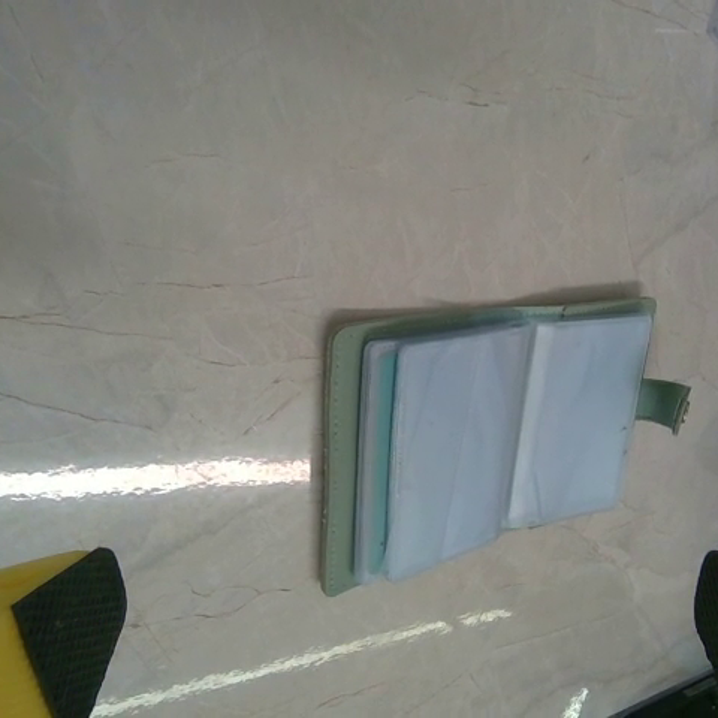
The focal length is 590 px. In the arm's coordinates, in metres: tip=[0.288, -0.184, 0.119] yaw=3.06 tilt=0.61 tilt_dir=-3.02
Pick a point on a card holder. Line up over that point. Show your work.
Card holder: at (488, 440)
Where the gripper would land: (210, 386)
Gap right in the picture ≈ 0.100 m
Gap up in the picture ≈ -0.042 m
Picture right, in the arm's axes = (cos(yaw), sin(yaw)) = (cos(3.06), sin(3.06)) = (-0.997, 0.082)
Picture up, in the arm's axes = (-sin(yaw), cos(yaw)) = (-0.082, -0.997)
Move = gap right · picture right + gap up · picture up = 0.100 · (-0.997, 0.082) + (-0.042) · (-0.082, -0.997) = (-0.096, 0.050) m
Target = tip + move = (0.288, -0.184) + (-0.096, 0.050) = (0.192, -0.134) m
Distance to move = √((-0.096)² + 0.050²) = 0.108 m
Lined up before the move (within 0.02 m)? 0.108 ≥ 0.02, so no
